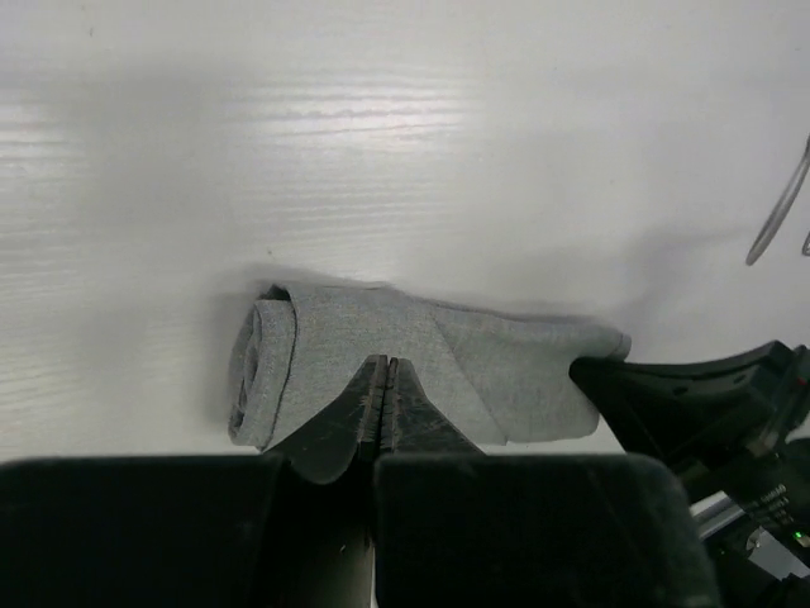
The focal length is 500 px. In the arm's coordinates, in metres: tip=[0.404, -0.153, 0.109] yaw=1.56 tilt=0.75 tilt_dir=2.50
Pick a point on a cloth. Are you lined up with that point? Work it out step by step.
Cloth: at (494, 370)
Spot straight below the gripper: (295, 292)
Gap right in the image ≈ 0.118 m
Gap up in the image ≈ -0.066 m
Image right, in the arm's axes = (cos(yaw), sin(yaw)) = (cos(1.56), sin(1.56)) = (0.011, 1.000)
Image up, in the arm's axes = (-sin(yaw), cos(yaw)) = (-1.000, 0.011)
Move = gap right · image right + gap up · image up = 0.118 · (0.011, 1.000) + (-0.066) · (-1.000, 0.011) = (0.067, 0.117) m
New position = tip + move = (0.404, -0.153) + (0.067, 0.117) = (0.471, -0.036) m
Length of the move = √(0.067² + 0.117²) = 0.135 m
Lined up (within 0.02 m)? 0.135 ≥ 0.02, so no
